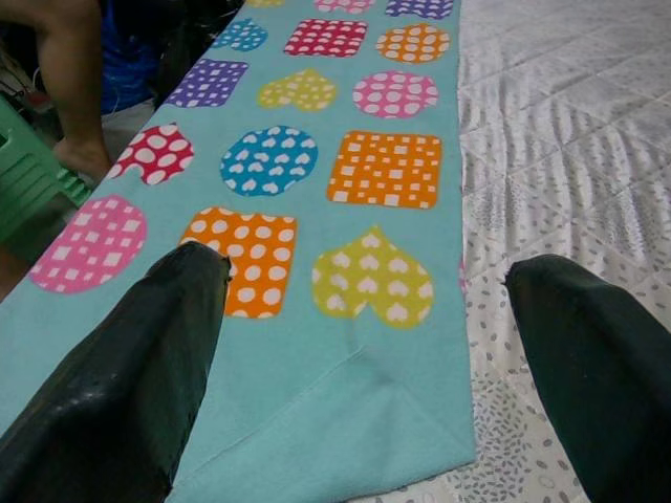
Query: Give a pixel on a yellow-green heart, and its distance along the optical axis in inches. If something is missing from the image, reply 'unknown'.
Result: (372, 277), 17.4 inches
Query: Which has more distance from the camera: pixel (579, 337) or the green plastic stool? If something is missing from the image, reply 'unknown'.
Result: the green plastic stool
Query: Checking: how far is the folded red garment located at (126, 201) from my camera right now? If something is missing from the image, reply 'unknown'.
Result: unknown
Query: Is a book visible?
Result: no
